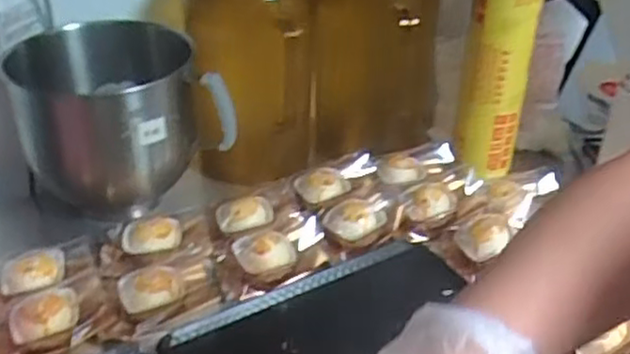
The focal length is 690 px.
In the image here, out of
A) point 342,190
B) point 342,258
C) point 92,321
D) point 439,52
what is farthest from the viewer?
point 439,52

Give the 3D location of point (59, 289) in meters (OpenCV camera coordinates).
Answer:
(-0.286, 0.126, 0.775)

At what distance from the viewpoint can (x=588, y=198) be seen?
13.01 inches

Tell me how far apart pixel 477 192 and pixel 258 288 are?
32.4 cm

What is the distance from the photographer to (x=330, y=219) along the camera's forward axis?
89.0cm

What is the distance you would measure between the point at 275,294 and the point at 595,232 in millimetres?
532

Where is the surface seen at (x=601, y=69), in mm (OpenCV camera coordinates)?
(407, -153, 989)

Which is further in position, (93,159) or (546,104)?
(546,104)

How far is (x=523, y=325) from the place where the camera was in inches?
11.13

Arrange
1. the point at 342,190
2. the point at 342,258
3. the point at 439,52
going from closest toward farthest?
the point at 342,258 → the point at 342,190 → the point at 439,52

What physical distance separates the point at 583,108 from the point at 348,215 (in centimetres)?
50.7

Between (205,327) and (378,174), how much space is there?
34.2 centimetres

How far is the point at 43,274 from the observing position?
0.792 metres

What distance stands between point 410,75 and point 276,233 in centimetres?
35.6

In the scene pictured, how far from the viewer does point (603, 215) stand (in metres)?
0.323

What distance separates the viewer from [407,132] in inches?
46.44

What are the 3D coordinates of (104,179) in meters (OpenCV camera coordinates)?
(-0.270, 0.003, 0.886)

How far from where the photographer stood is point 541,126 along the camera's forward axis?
112.5 cm

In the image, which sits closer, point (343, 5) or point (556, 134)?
point (343, 5)

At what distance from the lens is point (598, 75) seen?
101.1cm

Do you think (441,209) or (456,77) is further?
(456,77)

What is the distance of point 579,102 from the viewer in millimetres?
1149

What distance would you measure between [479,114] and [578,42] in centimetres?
26.1
